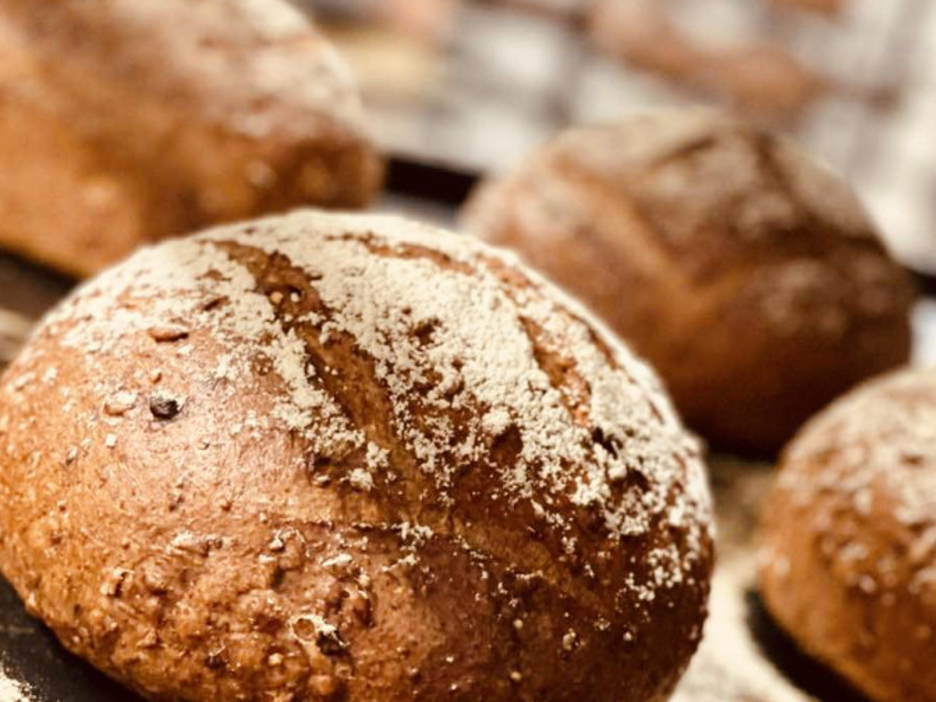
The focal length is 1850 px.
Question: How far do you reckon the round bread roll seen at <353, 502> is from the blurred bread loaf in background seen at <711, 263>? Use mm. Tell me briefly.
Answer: Approximately 303 mm.

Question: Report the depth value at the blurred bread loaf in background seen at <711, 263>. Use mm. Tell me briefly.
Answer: It's about 723 mm away.

